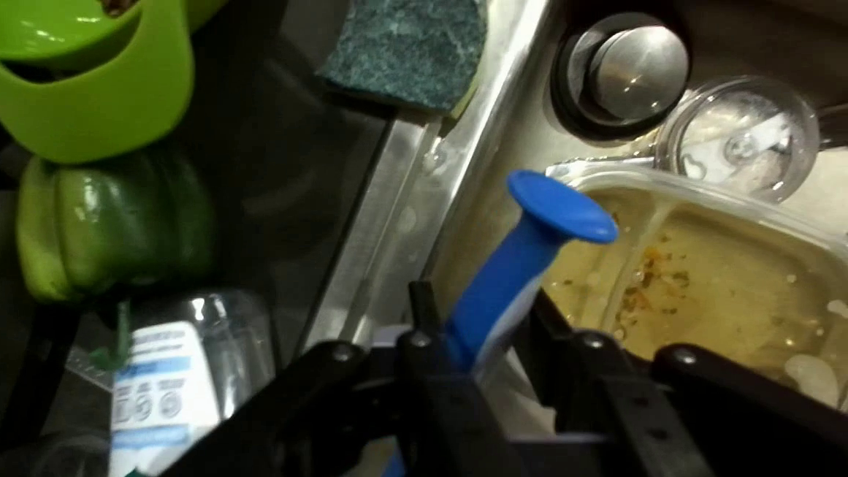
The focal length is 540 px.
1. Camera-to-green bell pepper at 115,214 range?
Roughly 21.8 centimeters.
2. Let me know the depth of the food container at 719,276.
Roughly 34.1 centimeters.
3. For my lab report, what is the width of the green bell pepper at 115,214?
Roughly 5.7 centimeters.
